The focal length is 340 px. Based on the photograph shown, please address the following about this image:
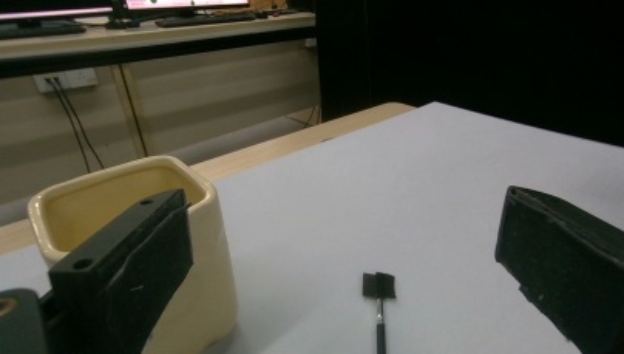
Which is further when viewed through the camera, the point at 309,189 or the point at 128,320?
the point at 309,189

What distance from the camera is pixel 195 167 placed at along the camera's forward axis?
1.605ft

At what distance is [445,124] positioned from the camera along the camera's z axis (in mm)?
554

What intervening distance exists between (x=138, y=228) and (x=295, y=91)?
1842mm

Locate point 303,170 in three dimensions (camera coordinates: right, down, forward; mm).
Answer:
(-11, -8, 430)

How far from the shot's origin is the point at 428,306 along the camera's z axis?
24.7 centimetres

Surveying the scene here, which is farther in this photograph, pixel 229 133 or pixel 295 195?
pixel 229 133

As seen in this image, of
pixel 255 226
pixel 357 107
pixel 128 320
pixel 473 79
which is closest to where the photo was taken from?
pixel 128 320

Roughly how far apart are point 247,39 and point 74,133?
0.717 meters

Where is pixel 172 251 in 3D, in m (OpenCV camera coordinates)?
(-0.034, 0.018, 0.081)

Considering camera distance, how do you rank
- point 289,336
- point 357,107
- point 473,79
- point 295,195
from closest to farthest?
1. point 289,336
2. point 295,195
3. point 473,79
4. point 357,107

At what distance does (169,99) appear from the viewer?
1423mm

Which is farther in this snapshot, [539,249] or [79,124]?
[79,124]

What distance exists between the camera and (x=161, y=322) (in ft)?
0.589

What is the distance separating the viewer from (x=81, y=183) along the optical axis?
19.8 cm

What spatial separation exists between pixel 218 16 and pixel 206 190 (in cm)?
169.6

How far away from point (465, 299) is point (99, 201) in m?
0.264

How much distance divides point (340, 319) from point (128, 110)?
1360mm

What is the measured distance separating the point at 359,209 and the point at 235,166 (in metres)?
0.217

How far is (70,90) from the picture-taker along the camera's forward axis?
1.158m

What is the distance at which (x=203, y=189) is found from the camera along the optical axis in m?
0.188

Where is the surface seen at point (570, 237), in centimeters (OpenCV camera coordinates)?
(5.3, 1.2, 6.8)

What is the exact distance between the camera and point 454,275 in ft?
0.894
